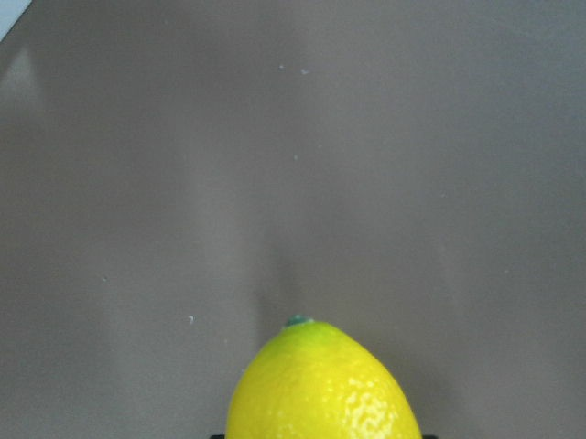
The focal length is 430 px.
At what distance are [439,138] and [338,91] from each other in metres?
0.046

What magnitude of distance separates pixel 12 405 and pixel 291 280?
0.416 feet

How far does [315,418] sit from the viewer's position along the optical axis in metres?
0.119

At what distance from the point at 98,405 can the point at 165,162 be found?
0.341 feet

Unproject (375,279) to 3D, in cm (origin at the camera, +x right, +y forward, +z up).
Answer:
(3.4, 17.3, -2.3)

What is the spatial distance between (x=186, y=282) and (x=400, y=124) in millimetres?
110

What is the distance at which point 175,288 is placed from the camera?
176mm

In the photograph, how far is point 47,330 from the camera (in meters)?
0.176

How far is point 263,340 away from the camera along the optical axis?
0.568ft

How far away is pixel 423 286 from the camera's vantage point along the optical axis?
0.173m

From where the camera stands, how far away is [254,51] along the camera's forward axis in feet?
0.594

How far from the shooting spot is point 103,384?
0.572ft

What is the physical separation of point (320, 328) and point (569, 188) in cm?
11.8

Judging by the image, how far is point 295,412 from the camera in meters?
0.121

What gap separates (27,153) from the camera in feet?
0.595

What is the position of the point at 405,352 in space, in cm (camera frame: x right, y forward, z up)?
(4.5, 17.1, -5.3)

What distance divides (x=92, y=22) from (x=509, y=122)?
0.597 ft

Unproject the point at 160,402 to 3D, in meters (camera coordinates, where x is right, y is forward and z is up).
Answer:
(-0.054, 0.173, -0.074)
